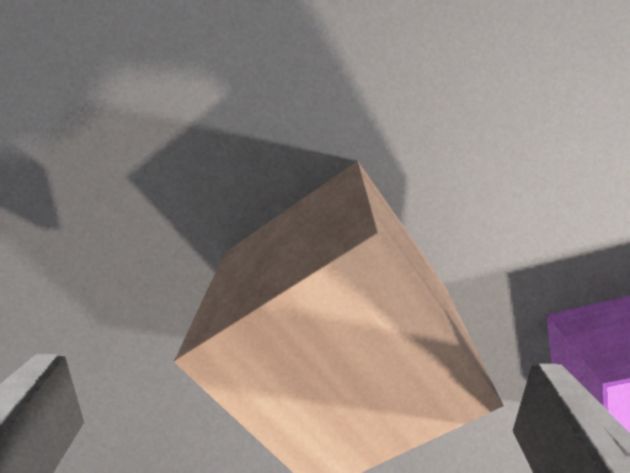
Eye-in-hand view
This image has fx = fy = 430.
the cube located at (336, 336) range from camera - 77 millimetres
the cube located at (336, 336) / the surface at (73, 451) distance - 134 millimetres
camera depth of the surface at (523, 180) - 110 millimetres
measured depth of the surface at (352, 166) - 108 millimetres
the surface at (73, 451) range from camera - 155 millimetres
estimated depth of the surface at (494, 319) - 128 millimetres
